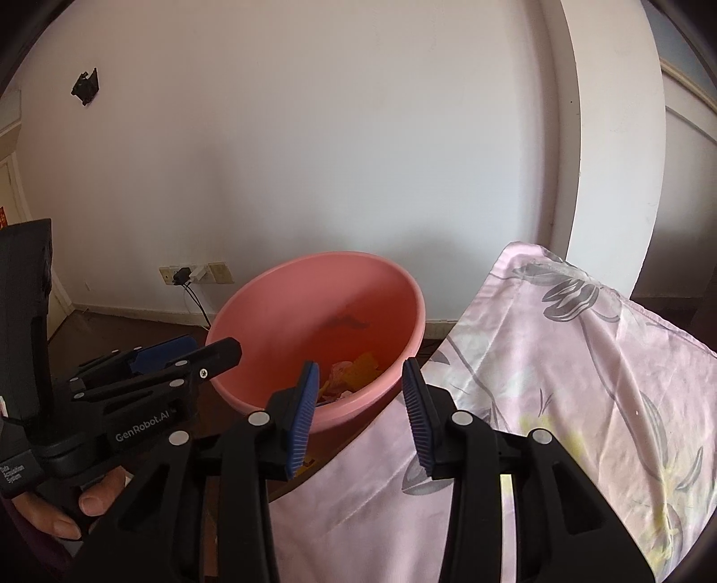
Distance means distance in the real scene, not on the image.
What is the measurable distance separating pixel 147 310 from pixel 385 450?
1608 mm

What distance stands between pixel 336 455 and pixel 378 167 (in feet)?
1.902

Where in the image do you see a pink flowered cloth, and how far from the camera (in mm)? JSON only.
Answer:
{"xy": [583, 381], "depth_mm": 176}

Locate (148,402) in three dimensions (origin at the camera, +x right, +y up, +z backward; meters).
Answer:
(-0.079, -0.040, -0.075)

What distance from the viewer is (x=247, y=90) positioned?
49.2 centimetres

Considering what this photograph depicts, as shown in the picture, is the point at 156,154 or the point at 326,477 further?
the point at 156,154

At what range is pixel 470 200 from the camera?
1.900ft

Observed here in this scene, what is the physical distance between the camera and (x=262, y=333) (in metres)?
0.341

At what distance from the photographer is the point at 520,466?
0.197ft

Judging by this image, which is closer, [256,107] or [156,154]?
[256,107]

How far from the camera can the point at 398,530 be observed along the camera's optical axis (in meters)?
0.126

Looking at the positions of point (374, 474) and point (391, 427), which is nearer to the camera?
point (374, 474)

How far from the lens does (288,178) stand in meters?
0.639

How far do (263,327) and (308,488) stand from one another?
0.229 meters

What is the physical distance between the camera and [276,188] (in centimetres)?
66.3

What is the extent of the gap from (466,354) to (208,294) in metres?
1.025

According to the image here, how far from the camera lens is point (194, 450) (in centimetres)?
6.0

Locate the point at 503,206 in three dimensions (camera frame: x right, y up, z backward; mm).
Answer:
(338, 210, -566)
